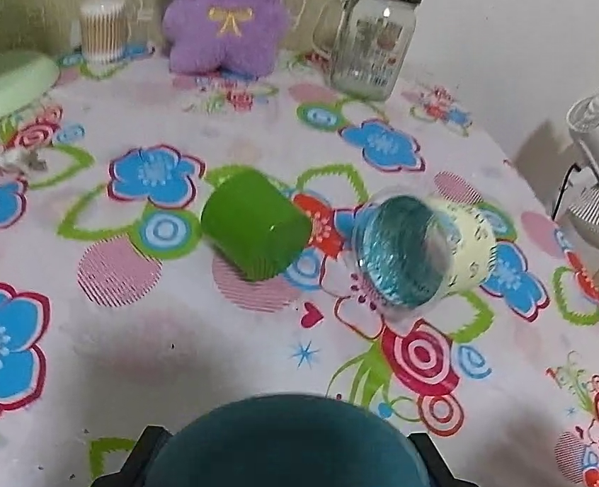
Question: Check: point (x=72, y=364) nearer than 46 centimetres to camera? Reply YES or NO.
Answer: YES

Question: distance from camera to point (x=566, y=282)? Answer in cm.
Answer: 34.0 centimetres

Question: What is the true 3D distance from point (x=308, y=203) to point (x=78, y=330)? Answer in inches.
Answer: 7.3 inches

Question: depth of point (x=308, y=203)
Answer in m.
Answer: 0.328 metres

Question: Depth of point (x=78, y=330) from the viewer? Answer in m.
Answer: 0.218 metres

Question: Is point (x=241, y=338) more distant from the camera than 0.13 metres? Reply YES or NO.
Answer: YES

